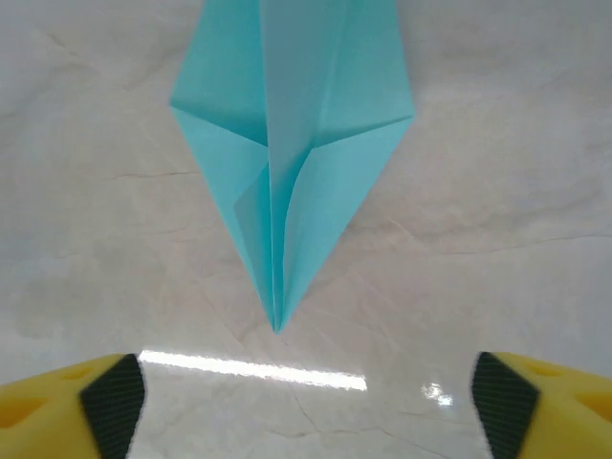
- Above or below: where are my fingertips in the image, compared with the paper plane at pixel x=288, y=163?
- Below.
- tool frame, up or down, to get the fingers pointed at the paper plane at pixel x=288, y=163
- Up.
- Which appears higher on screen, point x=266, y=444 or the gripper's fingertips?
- The gripper's fingertips.
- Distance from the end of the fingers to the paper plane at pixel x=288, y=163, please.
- ~0.105 metres.
